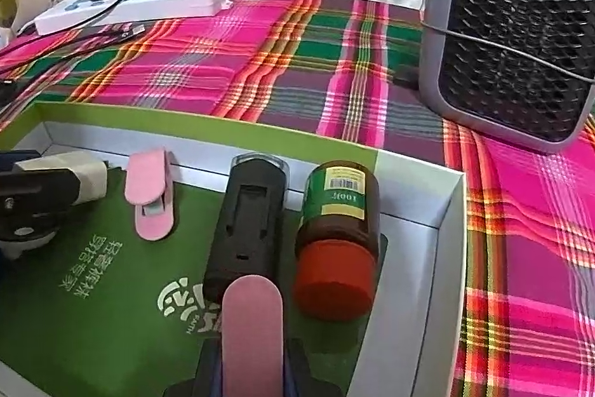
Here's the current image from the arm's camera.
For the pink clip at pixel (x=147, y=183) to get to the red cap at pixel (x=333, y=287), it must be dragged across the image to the right.
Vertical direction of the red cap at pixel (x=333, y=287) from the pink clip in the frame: down
